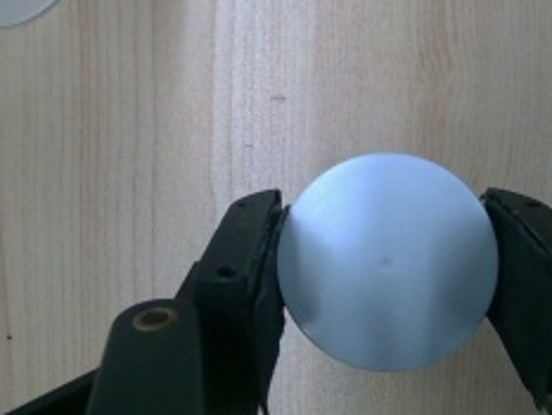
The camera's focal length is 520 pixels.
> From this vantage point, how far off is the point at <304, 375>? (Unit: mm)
About 152 millimetres
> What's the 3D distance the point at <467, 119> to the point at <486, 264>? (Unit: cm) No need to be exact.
About 7 centimetres
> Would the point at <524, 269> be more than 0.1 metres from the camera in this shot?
No
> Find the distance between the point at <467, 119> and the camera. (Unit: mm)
About 138 millimetres
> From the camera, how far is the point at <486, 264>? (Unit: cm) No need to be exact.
About 8 centimetres
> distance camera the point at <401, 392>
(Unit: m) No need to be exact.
About 0.15 metres
